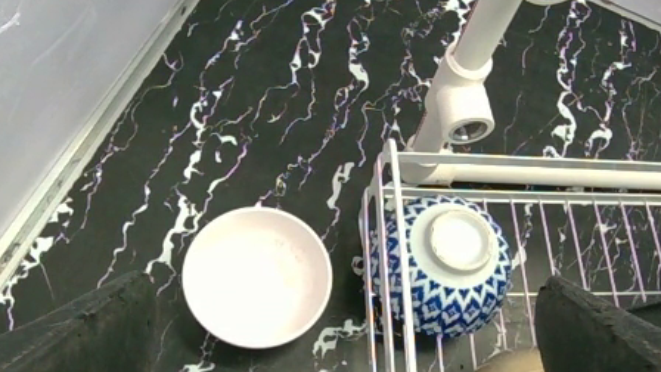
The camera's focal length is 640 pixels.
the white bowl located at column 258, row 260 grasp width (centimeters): 11.1
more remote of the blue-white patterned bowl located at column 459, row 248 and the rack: rack
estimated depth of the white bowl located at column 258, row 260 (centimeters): 52.0
